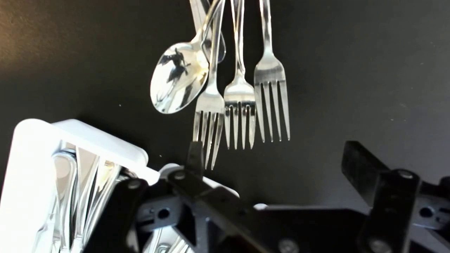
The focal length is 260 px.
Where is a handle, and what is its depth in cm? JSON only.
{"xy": [268, 39], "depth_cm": 19.3}
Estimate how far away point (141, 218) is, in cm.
9.6
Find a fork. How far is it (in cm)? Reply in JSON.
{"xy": [269, 69], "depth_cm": 20.4}
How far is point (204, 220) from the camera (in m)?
0.093
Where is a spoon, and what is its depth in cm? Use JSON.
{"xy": [180, 74], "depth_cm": 20.1}
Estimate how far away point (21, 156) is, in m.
0.197
